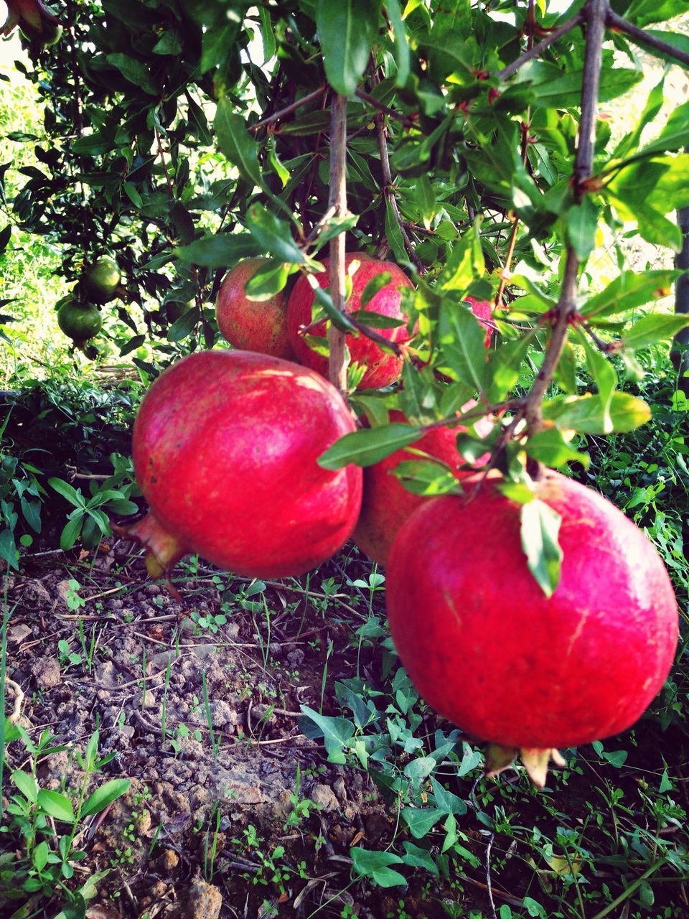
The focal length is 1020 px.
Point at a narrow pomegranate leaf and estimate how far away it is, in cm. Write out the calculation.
Position in the image: (594, 413)
Edges: (543, 413), (649, 413)
Apparent span = 649 - 543 = 106 px
Real span ≈ 3.7 cm
Distance = focal length × real span / apparent span = 1020 × 3.7 / 106 = 35.6 cm
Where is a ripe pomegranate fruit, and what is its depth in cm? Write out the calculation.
Position in the image: (527, 632)
Edges: (390, 568), (668, 667)
Apparent span = √((668 - 390)² + (667 - 568)²) = 295 px
Real span ≈ 9.9 cm
Distance = focal length × real span / apparent span = 1020 × 9.9 / 295 = 34.2 cm
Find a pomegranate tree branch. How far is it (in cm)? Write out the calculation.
Position in the image: (339, 239)
Edges: (336, 92), (339, 388)
Apparent span = √((339 - 336)² + (388 - 92)²) = 296 px
Real span ≈ 12.1 cm
Distance = focal length × real span / apparent span = 1020 × 12.1 / 296 = 41.7 cm
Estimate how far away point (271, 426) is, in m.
0.39
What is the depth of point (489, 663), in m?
0.33
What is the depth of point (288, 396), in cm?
39.6
